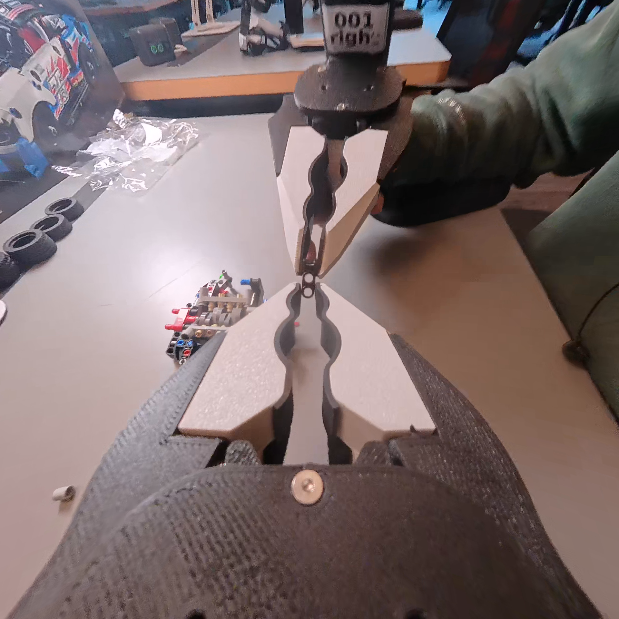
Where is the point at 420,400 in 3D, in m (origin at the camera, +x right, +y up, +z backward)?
(0.031, -0.025, -0.072)

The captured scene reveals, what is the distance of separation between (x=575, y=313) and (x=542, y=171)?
0.616 feet

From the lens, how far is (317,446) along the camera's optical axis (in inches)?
7.10

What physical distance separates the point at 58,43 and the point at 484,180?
66.9 cm

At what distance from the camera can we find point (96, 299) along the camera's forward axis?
276mm

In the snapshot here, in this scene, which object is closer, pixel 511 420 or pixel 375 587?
pixel 375 587

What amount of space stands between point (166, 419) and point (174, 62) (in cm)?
87.3

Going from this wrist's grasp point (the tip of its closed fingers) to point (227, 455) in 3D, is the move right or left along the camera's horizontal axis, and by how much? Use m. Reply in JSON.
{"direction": "left", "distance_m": 0.018}

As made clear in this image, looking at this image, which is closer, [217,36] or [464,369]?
[464,369]

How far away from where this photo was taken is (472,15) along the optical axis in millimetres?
781

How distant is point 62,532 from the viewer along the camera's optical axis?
162 mm

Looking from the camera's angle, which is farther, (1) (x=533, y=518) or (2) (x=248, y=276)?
(2) (x=248, y=276)

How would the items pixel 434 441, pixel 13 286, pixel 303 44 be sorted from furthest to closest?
pixel 303 44
pixel 13 286
pixel 434 441

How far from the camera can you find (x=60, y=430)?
0.199 meters

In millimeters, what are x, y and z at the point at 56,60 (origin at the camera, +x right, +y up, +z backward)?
(-401, 394, -411)

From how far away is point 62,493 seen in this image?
16.9 centimetres

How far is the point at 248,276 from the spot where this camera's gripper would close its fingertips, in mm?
147

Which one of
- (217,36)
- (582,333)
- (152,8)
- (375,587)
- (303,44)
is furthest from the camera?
(152,8)

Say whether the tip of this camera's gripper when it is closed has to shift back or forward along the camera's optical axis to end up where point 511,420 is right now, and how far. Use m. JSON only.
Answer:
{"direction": "forward", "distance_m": 0.028}

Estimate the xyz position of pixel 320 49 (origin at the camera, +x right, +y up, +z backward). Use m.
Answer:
(0.026, 0.597, -0.595)

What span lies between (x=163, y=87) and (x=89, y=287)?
19.90 inches

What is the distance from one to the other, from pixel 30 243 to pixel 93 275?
0.089m

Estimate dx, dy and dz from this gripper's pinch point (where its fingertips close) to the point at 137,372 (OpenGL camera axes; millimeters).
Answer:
(-148, -69, -70)

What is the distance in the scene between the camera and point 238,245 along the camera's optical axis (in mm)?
312

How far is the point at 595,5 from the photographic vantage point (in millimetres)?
2479

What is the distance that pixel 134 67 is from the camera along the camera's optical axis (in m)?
0.616

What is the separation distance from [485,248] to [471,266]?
33 mm
